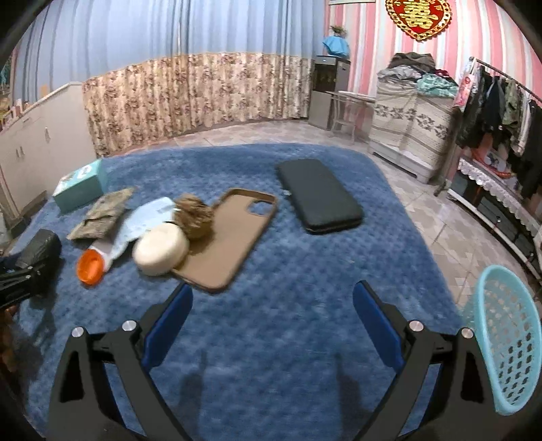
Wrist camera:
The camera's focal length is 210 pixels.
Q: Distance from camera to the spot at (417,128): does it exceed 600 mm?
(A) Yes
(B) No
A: A
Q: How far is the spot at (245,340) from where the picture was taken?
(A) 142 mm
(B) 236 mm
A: A
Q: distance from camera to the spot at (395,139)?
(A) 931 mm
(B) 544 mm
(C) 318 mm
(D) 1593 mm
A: D
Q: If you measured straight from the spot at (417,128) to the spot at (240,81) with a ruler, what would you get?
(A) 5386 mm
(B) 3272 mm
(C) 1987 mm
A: C
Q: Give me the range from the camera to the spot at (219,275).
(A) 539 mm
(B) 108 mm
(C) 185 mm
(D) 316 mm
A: C
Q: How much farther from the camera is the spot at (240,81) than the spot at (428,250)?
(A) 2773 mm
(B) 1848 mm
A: B
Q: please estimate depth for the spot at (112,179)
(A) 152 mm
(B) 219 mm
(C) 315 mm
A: C
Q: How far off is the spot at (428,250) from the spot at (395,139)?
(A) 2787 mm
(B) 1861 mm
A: B
